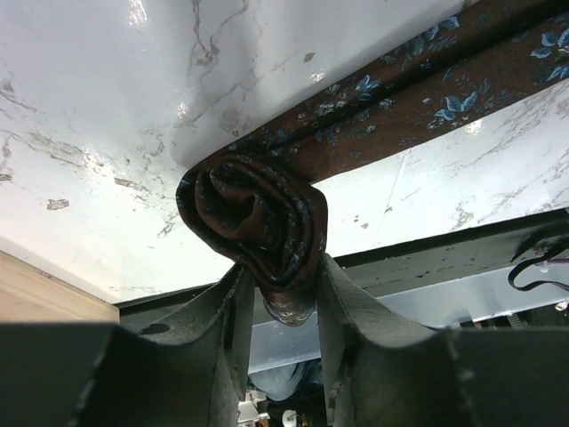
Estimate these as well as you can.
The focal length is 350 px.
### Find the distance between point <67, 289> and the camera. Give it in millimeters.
Point <67, 289> sits about 227 millimeters away.

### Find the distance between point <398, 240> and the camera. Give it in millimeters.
Point <398, 240> sits about 283 millimeters away.

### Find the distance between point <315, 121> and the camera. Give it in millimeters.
Point <315, 121> sits about 137 millimeters away.

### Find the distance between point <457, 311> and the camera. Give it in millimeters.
Point <457, 311> sits about 599 millimeters away.

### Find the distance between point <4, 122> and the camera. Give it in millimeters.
Point <4, 122> sits about 115 millimeters away.

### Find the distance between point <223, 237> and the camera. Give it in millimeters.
Point <223, 237> sits about 145 millimeters away.

